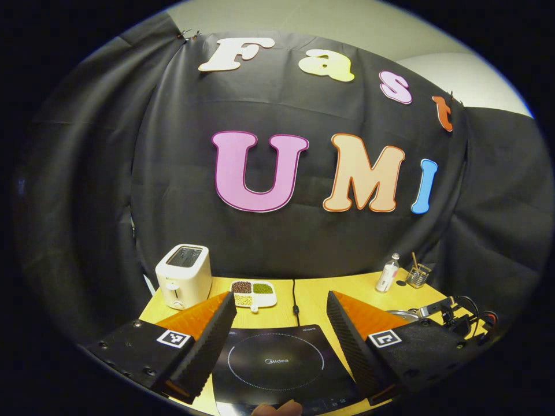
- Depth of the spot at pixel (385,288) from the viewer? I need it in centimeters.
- 56.8 centimeters.
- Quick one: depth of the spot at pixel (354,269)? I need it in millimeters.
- 737 millimeters.
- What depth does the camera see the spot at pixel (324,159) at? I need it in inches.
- 23.1 inches.
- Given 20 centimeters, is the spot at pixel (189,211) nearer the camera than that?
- No.
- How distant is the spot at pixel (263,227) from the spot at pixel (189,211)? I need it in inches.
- 10.8 inches.
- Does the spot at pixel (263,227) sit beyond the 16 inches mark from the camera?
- Yes.
